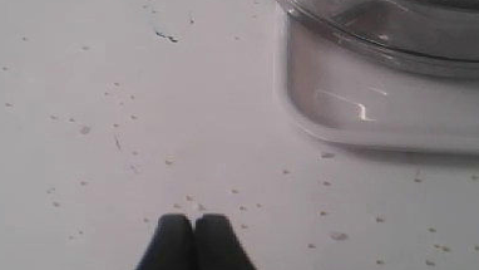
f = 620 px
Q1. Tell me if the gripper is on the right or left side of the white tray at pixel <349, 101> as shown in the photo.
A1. Left

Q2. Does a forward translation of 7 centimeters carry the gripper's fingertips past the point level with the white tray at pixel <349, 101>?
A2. No

